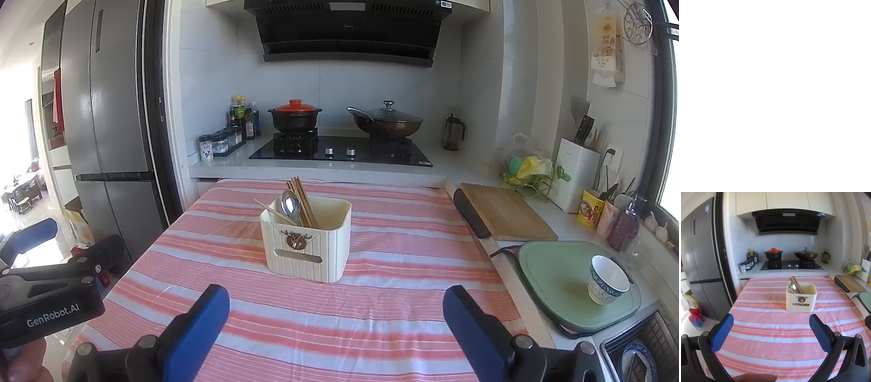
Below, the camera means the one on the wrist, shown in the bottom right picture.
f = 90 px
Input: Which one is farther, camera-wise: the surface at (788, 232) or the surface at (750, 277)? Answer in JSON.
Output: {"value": "surface at (788, 232)"}
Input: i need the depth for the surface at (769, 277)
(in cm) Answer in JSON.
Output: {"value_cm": 92.1}
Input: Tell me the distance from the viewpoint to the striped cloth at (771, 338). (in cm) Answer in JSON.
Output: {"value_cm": 35.3}
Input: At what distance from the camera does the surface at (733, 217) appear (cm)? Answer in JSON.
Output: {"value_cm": 69.7}
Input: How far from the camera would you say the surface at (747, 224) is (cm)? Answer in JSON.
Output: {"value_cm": 112.6}
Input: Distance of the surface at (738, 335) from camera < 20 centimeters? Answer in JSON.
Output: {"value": false}
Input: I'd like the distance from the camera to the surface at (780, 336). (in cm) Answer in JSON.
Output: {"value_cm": 36.0}
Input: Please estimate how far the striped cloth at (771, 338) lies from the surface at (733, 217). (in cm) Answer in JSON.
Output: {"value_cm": 115.1}
